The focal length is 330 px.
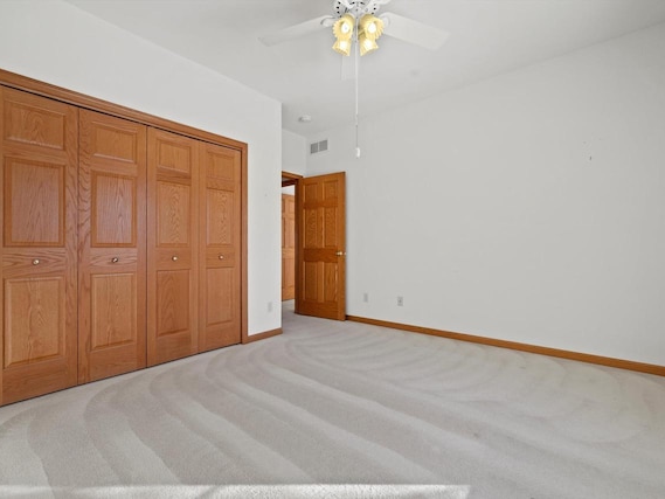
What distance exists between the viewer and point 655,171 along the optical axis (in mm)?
2769

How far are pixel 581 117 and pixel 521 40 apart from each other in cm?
91

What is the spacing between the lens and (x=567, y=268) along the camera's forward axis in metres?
3.15

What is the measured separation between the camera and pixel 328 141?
16.4 ft

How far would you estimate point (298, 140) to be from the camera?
5.19 meters

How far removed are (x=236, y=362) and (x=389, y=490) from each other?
1.94 metres

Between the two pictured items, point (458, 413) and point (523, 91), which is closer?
point (458, 413)

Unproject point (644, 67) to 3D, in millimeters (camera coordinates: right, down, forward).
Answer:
(2631, -1538, 2797)

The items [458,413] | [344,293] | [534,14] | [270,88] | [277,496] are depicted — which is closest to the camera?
[277,496]

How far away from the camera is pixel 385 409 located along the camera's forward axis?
214 centimetres

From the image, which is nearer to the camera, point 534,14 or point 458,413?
point 458,413

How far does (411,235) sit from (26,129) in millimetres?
3738

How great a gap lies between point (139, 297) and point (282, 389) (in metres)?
1.49

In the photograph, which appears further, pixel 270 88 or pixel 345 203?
pixel 345 203

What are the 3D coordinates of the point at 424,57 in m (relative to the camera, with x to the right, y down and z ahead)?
(0.87, -1.81, 3.11)

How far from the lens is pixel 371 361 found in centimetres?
306

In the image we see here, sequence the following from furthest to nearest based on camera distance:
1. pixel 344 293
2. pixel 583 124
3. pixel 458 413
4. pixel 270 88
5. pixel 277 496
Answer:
pixel 344 293, pixel 270 88, pixel 583 124, pixel 458 413, pixel 277 496

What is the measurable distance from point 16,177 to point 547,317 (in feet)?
14.8

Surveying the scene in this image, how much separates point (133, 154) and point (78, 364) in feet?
5.62

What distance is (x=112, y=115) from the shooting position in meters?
2.66

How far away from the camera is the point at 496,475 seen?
5.03 ft

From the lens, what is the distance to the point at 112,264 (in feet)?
8.69

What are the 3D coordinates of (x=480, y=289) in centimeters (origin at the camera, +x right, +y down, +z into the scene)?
(165, 44, 367)
